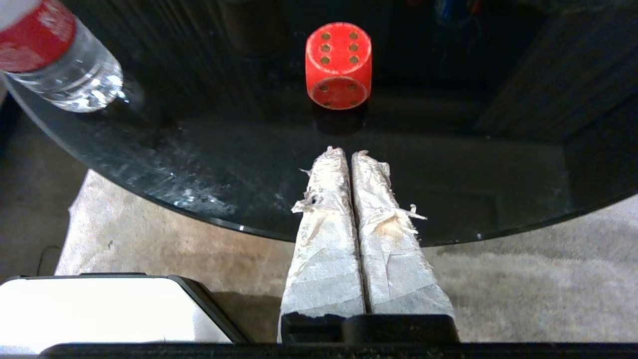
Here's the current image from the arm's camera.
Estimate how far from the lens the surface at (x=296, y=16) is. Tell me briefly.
From the lens, the surface at (x=296, y=16) is about 0.312 metres away.

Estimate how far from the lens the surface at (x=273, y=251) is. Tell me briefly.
From the lens, the surface at (x=273, y=251) is about 0.667 metres away.

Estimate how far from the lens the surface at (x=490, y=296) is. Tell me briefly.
From the lens, the surface at (x=490, y=296) is about 0.606 metres away.

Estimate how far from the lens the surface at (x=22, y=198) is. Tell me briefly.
From the lens, the surface at (x=22, y=198) is about 0.749 metres away.

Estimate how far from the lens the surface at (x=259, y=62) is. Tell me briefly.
From the lens, the surface at (x=259, y=62) is about 0.296 metres away.

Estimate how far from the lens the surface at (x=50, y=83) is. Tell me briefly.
From the lens, the surface at (x=50, y=83) is about 0.249 metres away.

